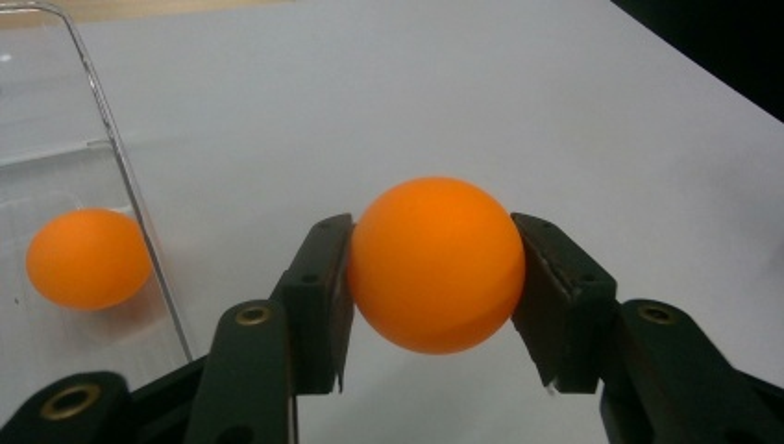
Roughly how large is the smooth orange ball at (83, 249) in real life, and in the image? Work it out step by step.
Physical size: about 3.9 cm
Edges: (71, 211), (102, 308)
Size in pixels = sqrt((102 - 71)^2 + (308 - 211)^2) = 102 px
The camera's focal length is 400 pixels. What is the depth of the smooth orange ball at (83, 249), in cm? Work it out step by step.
Depth = focal length * physical size / size in pixels = 400 * 3.9 / 102 = 15.3 cm
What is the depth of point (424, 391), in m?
0.19
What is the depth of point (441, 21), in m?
0.38
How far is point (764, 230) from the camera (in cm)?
31.5
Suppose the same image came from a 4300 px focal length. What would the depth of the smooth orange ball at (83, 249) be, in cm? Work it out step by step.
Depth = focal length * physical size / size in pixels = 4300 * 3.9 / 102 = 164.4 cm
